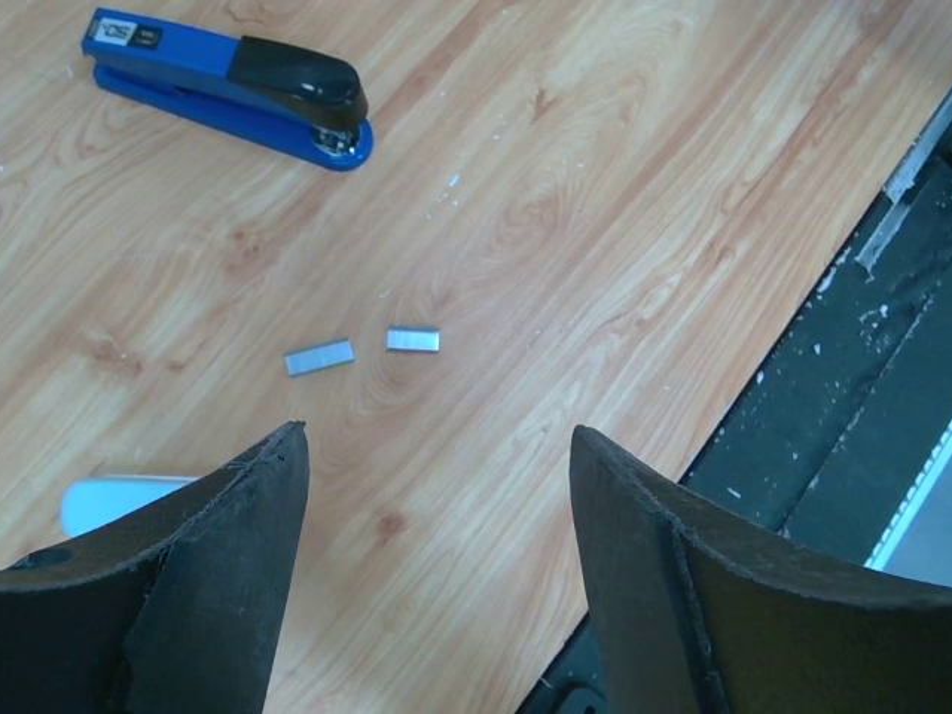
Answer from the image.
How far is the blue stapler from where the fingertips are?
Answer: ~23.6 cm
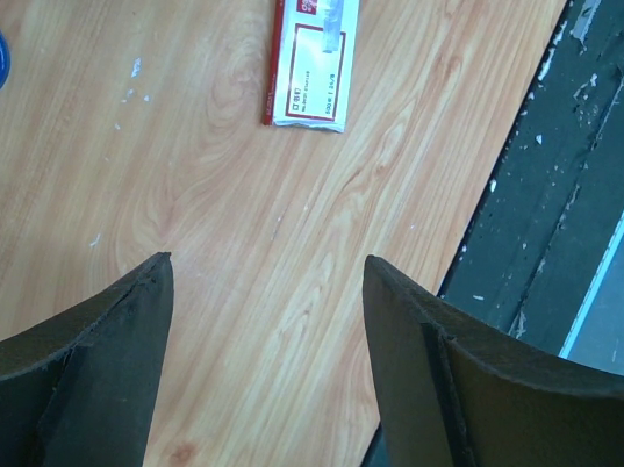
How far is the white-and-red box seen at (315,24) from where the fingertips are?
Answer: ~13.5 cm
